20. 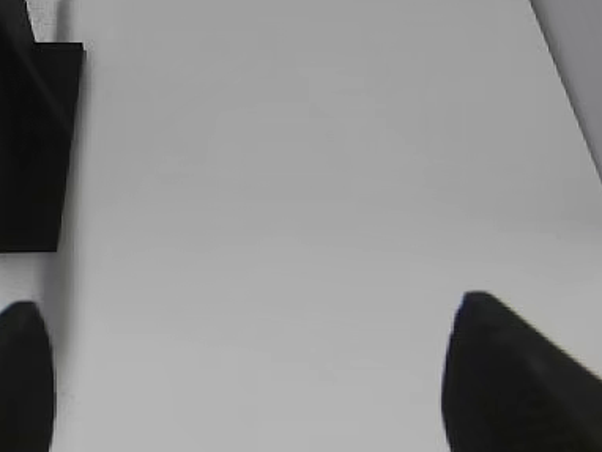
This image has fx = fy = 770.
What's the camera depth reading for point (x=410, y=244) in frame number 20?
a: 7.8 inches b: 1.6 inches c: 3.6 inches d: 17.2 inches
d
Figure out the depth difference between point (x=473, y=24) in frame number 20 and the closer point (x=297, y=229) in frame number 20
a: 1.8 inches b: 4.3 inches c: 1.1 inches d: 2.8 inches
b
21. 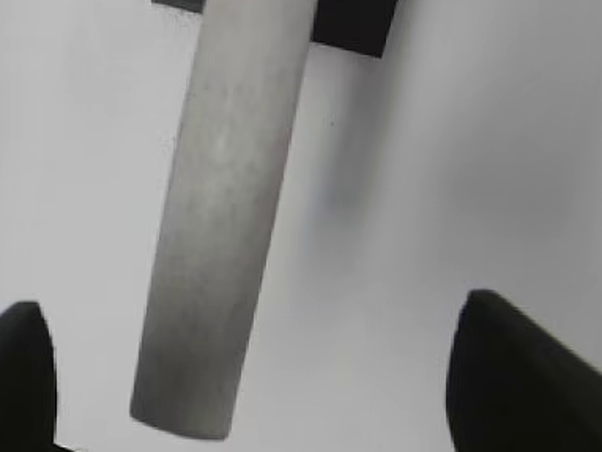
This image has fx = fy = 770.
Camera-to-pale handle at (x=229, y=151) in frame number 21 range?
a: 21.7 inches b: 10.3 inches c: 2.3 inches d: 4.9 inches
d
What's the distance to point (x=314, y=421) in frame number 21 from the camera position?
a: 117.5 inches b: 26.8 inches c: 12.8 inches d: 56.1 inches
c
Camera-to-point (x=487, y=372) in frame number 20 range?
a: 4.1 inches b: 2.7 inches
a
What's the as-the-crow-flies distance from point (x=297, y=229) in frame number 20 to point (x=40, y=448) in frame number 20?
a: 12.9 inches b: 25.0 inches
a
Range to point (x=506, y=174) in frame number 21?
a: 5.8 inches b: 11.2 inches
b
